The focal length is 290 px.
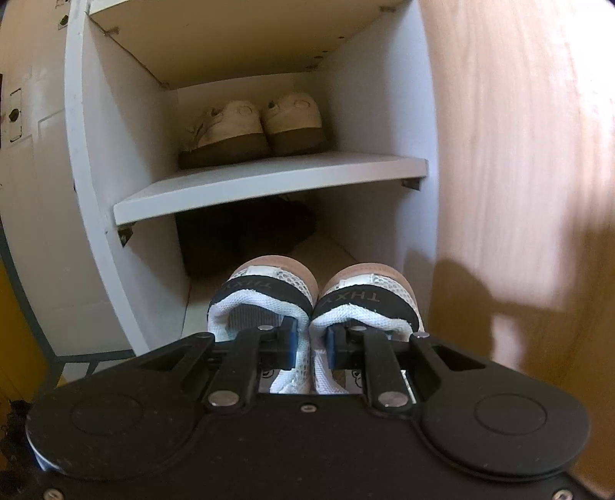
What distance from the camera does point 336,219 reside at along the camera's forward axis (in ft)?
1.560

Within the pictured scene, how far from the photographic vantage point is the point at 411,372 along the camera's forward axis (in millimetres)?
81

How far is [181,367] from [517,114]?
20.3 centimetres

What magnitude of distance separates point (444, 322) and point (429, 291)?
0.034m

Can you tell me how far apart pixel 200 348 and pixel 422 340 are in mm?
70

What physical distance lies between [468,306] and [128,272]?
274mm

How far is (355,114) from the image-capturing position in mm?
322

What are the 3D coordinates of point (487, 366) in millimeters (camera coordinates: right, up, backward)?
(51, -32, -67)

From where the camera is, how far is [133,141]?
0.226m

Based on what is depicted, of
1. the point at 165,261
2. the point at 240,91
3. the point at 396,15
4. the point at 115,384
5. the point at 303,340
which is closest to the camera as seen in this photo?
the point at 115,384

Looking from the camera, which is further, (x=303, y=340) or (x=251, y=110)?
(x=251, y=110)

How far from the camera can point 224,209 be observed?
42.3 centimetres

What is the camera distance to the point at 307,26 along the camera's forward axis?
23.7 centimetres

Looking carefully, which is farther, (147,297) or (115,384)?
(147,297)

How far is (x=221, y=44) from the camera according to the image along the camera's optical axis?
252 millimetres

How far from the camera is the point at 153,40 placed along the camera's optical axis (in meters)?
0.184

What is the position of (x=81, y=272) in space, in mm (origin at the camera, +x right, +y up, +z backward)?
(-845, -65, -804)

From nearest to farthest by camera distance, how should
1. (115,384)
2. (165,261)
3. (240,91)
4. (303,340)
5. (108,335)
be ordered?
(115,384) → (303,340) → (165,261) → (240,91) → (108,335)

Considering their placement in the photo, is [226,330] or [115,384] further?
[226,330]

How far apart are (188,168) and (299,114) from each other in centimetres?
19.6

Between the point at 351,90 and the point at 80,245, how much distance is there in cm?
100.0

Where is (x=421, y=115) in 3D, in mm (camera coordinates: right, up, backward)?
(93, 118, -211)

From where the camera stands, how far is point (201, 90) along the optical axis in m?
0.424
